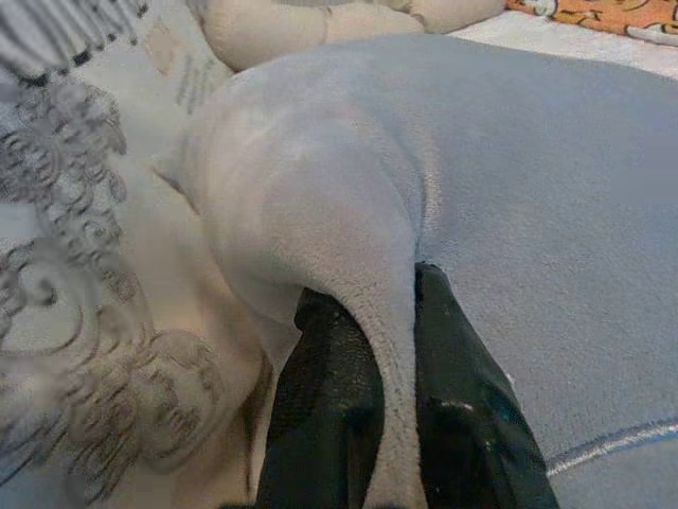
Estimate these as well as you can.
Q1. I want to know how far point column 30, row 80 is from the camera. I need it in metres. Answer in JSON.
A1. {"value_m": 0.255}

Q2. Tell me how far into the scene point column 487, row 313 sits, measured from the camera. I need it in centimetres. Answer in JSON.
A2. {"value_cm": 9.6}

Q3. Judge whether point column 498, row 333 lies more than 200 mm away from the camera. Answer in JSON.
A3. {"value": false}

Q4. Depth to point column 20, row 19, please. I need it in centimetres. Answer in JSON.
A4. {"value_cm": 27.8}

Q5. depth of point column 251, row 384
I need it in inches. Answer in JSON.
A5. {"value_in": 14.1}

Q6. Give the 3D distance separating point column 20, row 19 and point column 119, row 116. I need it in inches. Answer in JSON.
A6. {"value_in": 3.3}

